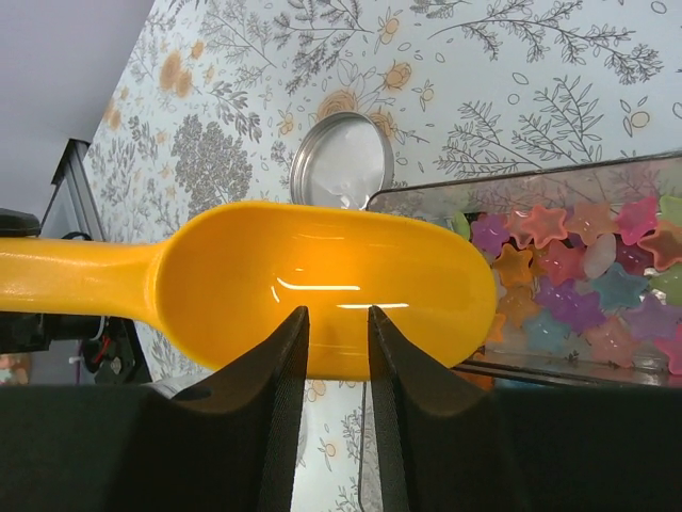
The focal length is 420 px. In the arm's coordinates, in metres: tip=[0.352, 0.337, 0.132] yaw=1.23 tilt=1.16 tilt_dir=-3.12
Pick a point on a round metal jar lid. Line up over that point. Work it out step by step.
Round metal jar lid: pixel (342, 165)
Spot straight below the gripper: (337, 314)
Offset right in the picture: about -0.086 m
Offset up in the picture: about 0.111 m
Picture right, in the arm's axes = (cos(yaw), sin(yaw)) = (cos(1.23), sin(1.23)) = (0.334, 0.942)
Picture up, in the arm's axes = (-sin(yaw), cos(yaw)) = (-0.942, 0.334)
Move = offset right * picture right + offset up * picture up = -0.086 * (0.334, 0.942) + 0.111 * (-0.942, 0.334) = (-0.133, -0.044) m
Goal = tip + move = (0.352, 0.337) + (-0.133, -0.044) = (0.219, 0.293) m
Distance to move = sqrt((-0.133)^2 + (-0.044)^2) = 0.140 m
Lined up before moving (within 0.02 m)? 0.140 >= 0.02, so no
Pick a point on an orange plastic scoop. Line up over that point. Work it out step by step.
Orange plastic scoop: pixel (216, 287)
Spot straight below the gripper: (337, 314)
Offset right in the picture: about -0.025 m
Offset up in the picture: about 0.008 m
Picture right, in the arm's axes = (cos(yaw), sin(yaw)) = (cos(1.23), sin(1.23)) = (0.334, 0.942)
Picture up, in the arm's axes = (-sin(yaw), cos(yaw)) = (-0.942, 0.334)
Move = offset right * picture right + offset up * picture up = -0.025 * (0.334, 0.942) + 0.008 * (-0.942, 0.334) = (-0.016, -0.021) m
Goal = tip + move = (0.352, 0.337) + (-0.016, -0.021) = (0.336, 0.316) m
Distance to move = sqrt((-0.016)^2 + (-0.021)^2) = 0.026 m
Lined up before moving (within 0.02 m)? 0.026 >= 0.02, so no
